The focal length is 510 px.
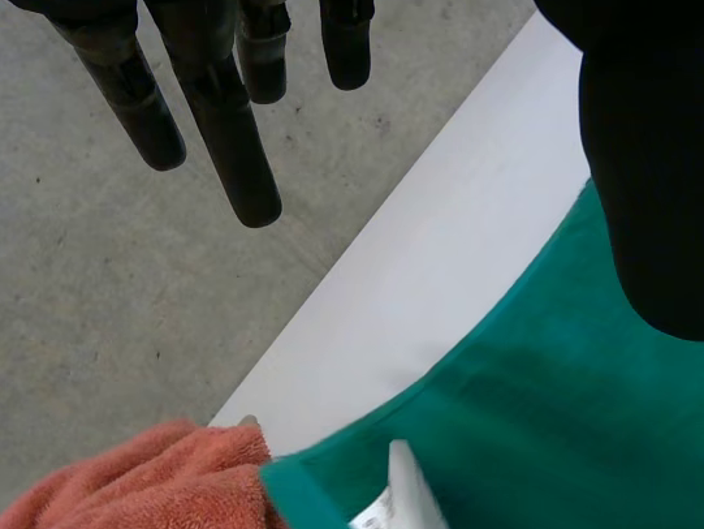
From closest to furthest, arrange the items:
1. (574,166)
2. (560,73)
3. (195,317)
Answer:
(574,166) < (560,73) < (195,317)

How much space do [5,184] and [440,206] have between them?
45.6 cm

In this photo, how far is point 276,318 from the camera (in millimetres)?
657

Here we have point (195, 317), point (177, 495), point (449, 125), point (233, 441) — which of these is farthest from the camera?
point (449, 125)

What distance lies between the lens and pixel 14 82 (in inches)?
21.58

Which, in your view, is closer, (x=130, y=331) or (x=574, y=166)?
(x=574, y=166)

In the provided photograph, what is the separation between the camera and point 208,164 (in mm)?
625

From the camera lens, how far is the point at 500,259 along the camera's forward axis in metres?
0.361

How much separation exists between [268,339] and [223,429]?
0.355 metres

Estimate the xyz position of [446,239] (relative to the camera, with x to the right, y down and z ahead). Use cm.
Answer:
(8.5, -2.2, 45.7)

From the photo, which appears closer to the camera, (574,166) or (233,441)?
(233,441)

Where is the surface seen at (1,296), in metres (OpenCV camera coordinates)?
(-0.369, 0.034, 0.541)

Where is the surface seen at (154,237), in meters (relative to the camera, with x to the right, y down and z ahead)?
(-0.230, -0.031, 0.600)

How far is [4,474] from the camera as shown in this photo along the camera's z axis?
21.30 inches

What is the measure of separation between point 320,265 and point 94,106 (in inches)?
12.59

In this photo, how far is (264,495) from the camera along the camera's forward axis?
0.223 meters

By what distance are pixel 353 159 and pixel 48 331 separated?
42.1 cm

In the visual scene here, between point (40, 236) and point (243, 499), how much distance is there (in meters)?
0.464

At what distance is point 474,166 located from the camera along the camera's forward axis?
0.534 metres

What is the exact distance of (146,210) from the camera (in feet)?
1.960

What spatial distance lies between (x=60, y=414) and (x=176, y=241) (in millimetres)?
229

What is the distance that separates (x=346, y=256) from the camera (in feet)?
2.193

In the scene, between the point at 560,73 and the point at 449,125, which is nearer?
the point at 560,73
